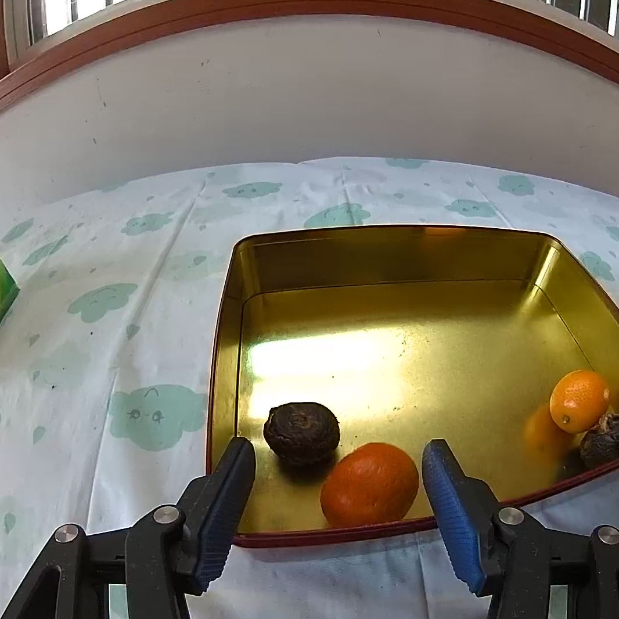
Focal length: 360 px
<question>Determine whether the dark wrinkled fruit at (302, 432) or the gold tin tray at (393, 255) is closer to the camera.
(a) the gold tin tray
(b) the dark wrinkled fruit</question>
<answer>(b) the dark wrinkled fruit</answer>
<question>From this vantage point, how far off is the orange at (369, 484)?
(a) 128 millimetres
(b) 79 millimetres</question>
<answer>(a) 128 millimetres</answer>
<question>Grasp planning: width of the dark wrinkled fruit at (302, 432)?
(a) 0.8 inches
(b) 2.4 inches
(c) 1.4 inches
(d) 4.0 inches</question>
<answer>(c) 1.4 inches</answer>
